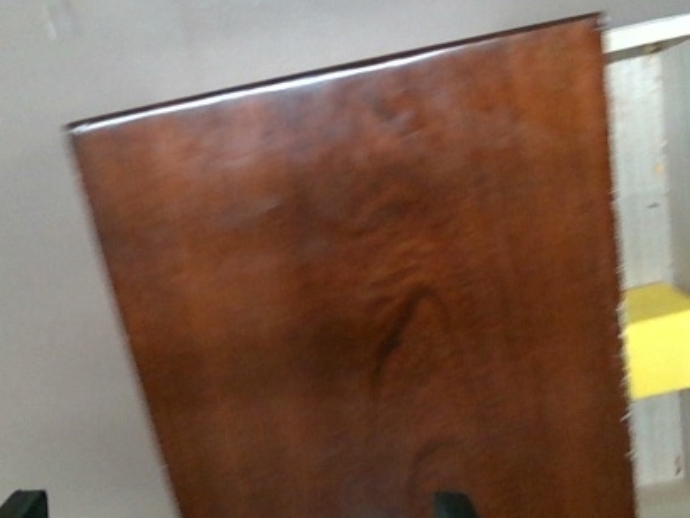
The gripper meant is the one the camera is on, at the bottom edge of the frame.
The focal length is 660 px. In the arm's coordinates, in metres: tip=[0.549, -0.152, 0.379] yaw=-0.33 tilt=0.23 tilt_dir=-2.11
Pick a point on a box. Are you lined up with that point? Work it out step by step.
Box: at (382, 339)
Going straight down, the gripper lands at: (278, 277)
Gap right in the image ≈ 0.053 m
Gap up in the image ≈ -0.034 m
Image right, in the arm's axes = (cos(yaw), sin(yaw)) = (cos(-0.33), sin(-0.33)) = (0.946, -0.324)
Image up, in the arm's axes = (-sin(yaw), cos(yaw)) = (0.324, 0.946)
Move = gap right · image right + gap up · image up = 0.053 · (0.946, -0.324) + (-0.034) · (0.324, 0.946) = (0.039, -0.049) m
New position = tip + move = (0.549, -0.152) + (0.039, -0.049) = (0.588, -0.201) m
Distance to move = √(0.039² + (-0.049)²) = 0.063 m
Lined up (within 0.02 m)? 0.063 ≥ 0.02, so no
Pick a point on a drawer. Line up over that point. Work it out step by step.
Drawer: at (685, 188)
Going straight down, the gripper lands at: (278, 277)
Gap right in the image ≈ 0.234 m
Gap up in the image ≈ 0.029 m
Image right, in the arm's axes = (cos(yaw), sin(yaw)) = (cos(-0.33), sin(-0.33)) = (0.946, -0.324)
Image up, in the arm's axes = (-sin(yaw), cos(yaw)) = (0.324, 0.946)
Move = gap right · image right + gap up · image up = 0.234 · (0.946, -0.324) + 0.029 · (0.324, 0.946) = (0.231, -0.048) m
New position = tip + move = (0.549, -0.152) + (0.231, -0.048) = (0.780, -0.200) m
Distance to move = √(0.231² + (-0.048)²) = 0.236 m
Lined up before the move (within 0.02 m)? 0.236 ≥ 0.02, so no
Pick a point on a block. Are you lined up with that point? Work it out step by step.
Block: at (668, 343)
Going straight down, the gripper lands at: (278, 277)
Gap right in the image ≈ 0.224 m
Gap up in the image ≈ -0.056 m
Image right, in the arm's axes = (cos(yaw), sin(yaw)) = (cos(-0.33), sin(-0.33)) = (0.946, -0.324)
Image up, in the arm's axes = (-sin(yaw), cos(yaw)) = (0.324, 0.946)
Move = gap right · image right + gap up · image up = 0.224 · (0.946, -0.324) + (-0.056) · (0.324, 0.946) = (0.194, -0.126) m
New position = tip + move = (0.549, -0.152) + (0.194, -0.126) = (0.743, -0.278) m
Distance to move = √(0.194² + (-0.126)²) = 0.231 m
Lined up (within 0.02 m)? 0.231 ≥ 0.02, so no
